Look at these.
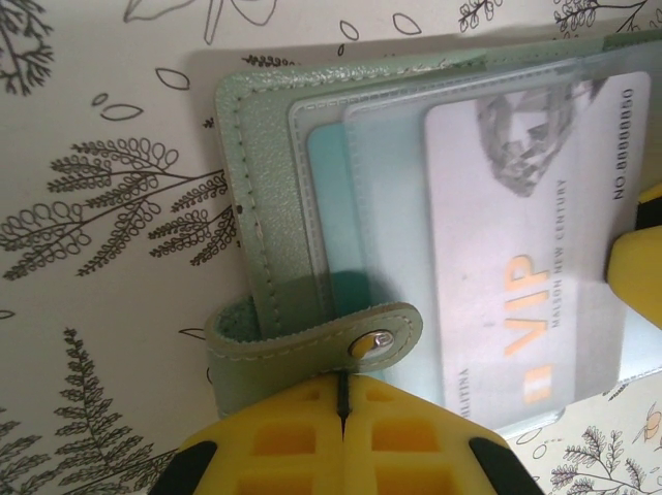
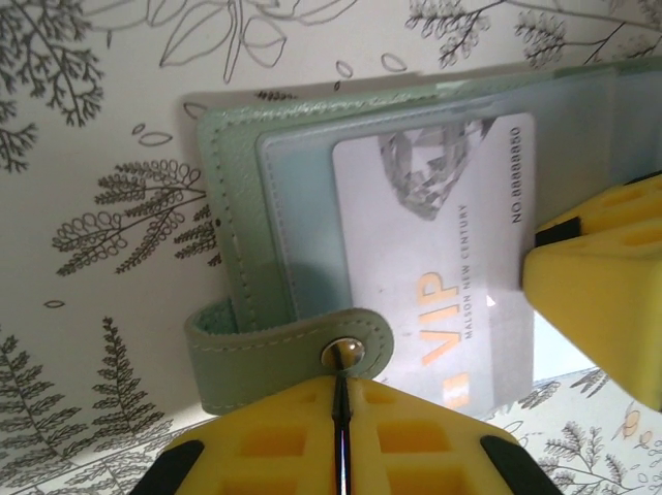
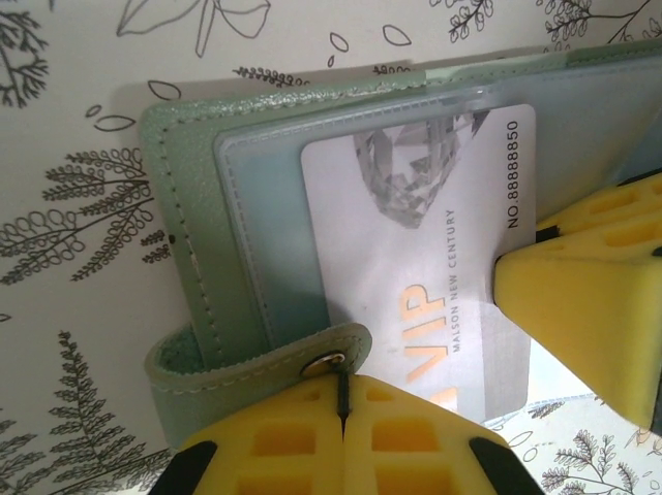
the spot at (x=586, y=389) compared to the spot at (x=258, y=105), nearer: spot at (x=258, y=105)
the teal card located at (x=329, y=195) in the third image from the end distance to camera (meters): 0.078
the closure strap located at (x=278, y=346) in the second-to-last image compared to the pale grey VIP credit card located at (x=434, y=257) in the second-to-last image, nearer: closure strap
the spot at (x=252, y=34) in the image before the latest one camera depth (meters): 0.084
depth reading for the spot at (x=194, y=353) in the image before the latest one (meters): 0.086
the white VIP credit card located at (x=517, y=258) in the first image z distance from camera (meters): 0.093
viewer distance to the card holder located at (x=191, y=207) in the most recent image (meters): 0.073
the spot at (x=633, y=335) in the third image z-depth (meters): 0.071
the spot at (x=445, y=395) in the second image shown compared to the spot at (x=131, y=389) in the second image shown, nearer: spot at (x=131, y=389) in the second image shown
